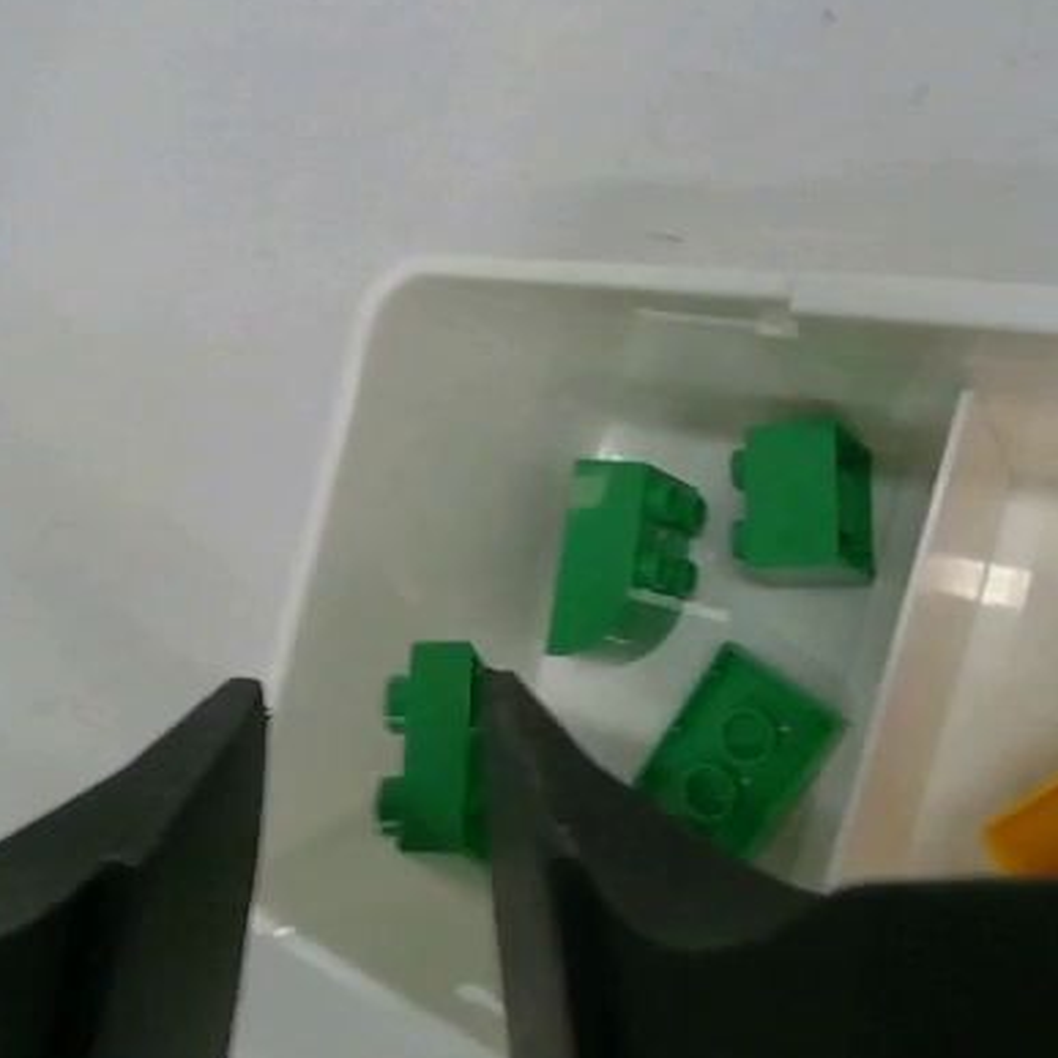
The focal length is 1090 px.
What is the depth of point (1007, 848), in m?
0.191
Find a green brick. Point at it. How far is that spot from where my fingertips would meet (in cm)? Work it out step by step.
Where the fingertips would meet: pixel (371, 700), depth ≈ 14.9 cm
Green brick: pixel (747, 742), depth ≈ 24.0 cm
Forward = object depth − fingertip depth = 24.0 − 14.9 = 9.1 cm
Right of the fingertips ≈ 8.0 cm
Down from the fingertips ≈ 2.1 cm
Distance = √(forward² + right² + down²) = √(9.1² + 8.0² + 2.1²) = 12.3 cm
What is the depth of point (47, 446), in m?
0.436
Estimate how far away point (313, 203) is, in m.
0.363
